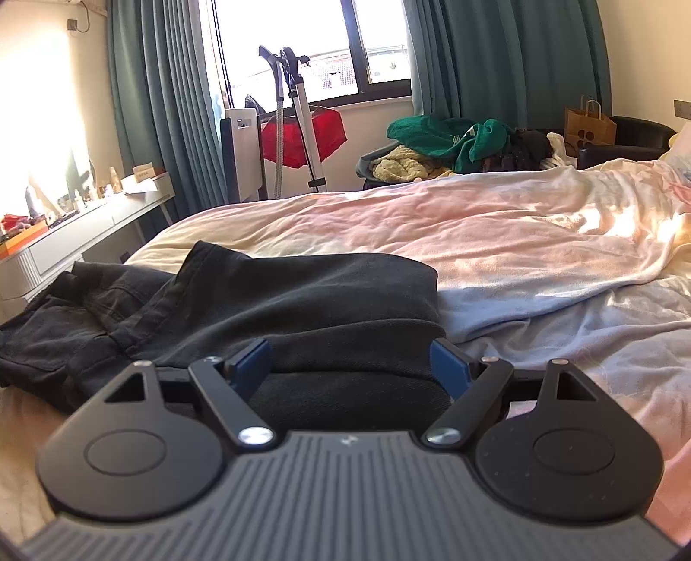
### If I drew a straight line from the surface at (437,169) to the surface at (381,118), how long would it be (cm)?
distance from the surface at (437,169) to the surface at (381,118) is roughly 49 cm

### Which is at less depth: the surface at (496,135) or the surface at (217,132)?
Between the surface at (496,135) and the surface at (217,132), the one that comes first in depth is the surface at (496,135).

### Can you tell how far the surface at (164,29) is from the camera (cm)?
The surface at (164,29) sits 133 cm from the camera.

